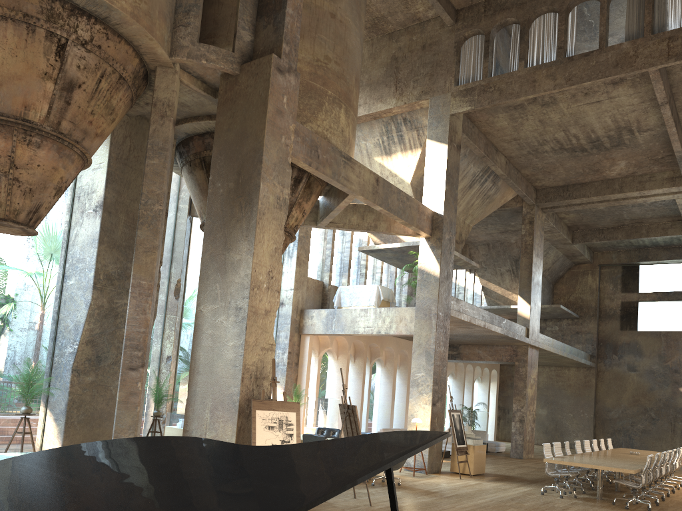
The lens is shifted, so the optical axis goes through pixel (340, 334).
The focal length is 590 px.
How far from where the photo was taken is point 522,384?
65.3ft

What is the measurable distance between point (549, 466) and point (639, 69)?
27.4ft

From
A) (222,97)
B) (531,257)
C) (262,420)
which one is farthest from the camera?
(531,257)

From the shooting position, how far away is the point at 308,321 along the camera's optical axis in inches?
662

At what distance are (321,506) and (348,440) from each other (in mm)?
7547

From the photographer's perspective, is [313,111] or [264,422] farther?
[313,111]

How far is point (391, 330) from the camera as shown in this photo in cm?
1515

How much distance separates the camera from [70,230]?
34.9 ft

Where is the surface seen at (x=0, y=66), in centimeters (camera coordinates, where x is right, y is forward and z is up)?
(-428, 736, 338)

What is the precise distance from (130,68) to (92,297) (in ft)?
12.2

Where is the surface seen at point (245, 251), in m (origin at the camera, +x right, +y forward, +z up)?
(-1.34, 8.21, 1.16)

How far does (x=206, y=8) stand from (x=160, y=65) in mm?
2850

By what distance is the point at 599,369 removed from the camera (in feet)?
90.1

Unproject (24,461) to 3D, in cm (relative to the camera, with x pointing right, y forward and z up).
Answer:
(-93, 171, -37)

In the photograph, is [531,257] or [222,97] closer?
[222,97]

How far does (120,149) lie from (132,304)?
3589 mm

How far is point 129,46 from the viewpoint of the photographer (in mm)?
8222

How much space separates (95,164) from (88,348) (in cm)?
329

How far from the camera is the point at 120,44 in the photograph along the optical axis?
8.07 metres

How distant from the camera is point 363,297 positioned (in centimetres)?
1656

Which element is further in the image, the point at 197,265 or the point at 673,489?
the point at 197,265

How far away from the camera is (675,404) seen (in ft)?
83.6

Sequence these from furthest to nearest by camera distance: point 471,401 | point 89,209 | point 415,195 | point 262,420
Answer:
point 471,401 > point 415,195 > point 89,209 > point 262,420
